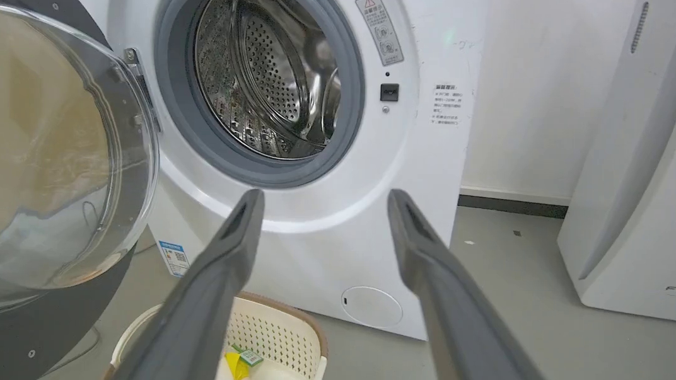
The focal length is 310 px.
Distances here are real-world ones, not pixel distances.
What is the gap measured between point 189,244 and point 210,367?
662 millimetres

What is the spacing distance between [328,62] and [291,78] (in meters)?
0.11

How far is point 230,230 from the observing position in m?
0.09

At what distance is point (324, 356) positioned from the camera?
17.20 inches

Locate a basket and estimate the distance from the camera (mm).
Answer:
[291,342], 535 mm

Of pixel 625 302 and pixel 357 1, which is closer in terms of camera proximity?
pixel 357 1

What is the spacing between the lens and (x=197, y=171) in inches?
21.88

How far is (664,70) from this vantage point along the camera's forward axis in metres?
0.45

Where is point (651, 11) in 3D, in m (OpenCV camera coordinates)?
(0.497, -0.283, 0.481)

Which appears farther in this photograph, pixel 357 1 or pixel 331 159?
pixel 331 159

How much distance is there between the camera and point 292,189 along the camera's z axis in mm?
515

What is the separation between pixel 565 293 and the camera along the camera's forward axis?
705mm

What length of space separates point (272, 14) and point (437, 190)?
59.0 centimetres

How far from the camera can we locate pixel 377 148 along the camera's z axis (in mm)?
435

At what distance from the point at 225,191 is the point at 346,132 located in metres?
0.27

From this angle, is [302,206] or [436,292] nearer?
[436,292]

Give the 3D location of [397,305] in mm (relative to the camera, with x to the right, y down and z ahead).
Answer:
(105, 205, 561)

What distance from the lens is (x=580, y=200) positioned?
0.70 m
